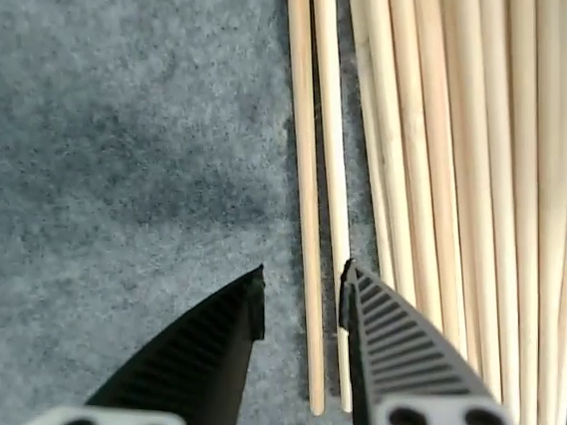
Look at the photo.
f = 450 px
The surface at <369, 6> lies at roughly 12 cm from the camera.
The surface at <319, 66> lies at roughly 12 cm from the camera.
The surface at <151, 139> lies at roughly 14 cm from the camera.
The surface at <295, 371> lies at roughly 17 cm from the camera.
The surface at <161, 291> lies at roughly 16 cm from the camera.
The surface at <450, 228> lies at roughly 14 cm from the camera.
